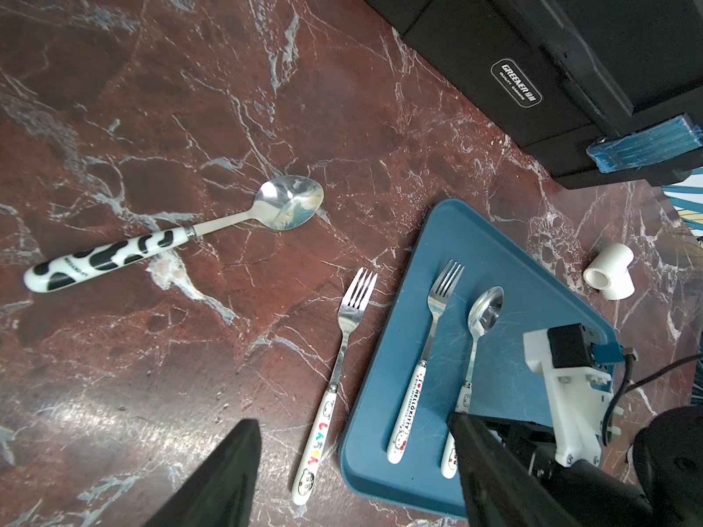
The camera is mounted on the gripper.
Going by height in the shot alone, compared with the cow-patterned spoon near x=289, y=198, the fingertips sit lower.
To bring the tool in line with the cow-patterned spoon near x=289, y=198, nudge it left.
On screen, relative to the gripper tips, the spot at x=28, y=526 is lower.
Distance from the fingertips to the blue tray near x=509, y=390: 12.1 in.
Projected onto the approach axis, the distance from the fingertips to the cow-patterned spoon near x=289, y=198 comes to 5.6 in.
